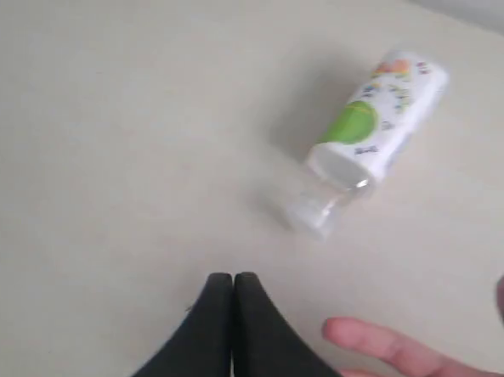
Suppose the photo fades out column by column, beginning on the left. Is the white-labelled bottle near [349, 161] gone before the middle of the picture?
No.
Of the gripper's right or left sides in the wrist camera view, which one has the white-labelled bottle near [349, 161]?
Right.
